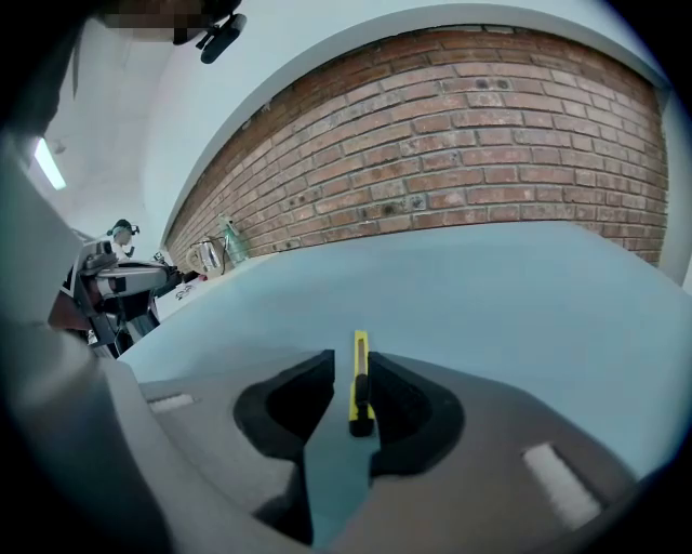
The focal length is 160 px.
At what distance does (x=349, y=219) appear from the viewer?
1.936ft

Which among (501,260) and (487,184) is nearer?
(501,260)

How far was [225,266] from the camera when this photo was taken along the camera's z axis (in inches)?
27.99

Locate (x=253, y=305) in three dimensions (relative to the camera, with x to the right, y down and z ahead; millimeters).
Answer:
(-198, 64, 313)

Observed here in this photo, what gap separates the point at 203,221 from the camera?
3.424ft

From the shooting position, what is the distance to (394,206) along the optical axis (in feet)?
1.664

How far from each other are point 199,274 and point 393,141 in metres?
1.130

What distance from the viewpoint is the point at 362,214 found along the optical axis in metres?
0.563

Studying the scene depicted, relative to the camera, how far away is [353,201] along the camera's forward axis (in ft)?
1.821

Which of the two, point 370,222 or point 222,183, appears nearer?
point 370,222

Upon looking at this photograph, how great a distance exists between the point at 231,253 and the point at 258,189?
39.8 cm

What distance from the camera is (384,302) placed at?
0.206 metres

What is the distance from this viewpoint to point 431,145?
14.88 inches

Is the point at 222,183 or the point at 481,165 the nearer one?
the point at 481,165

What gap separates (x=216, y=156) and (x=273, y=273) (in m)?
0.924

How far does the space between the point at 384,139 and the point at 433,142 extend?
0.484ft

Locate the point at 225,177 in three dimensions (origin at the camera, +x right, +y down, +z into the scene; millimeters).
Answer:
(-719, -569, 747)
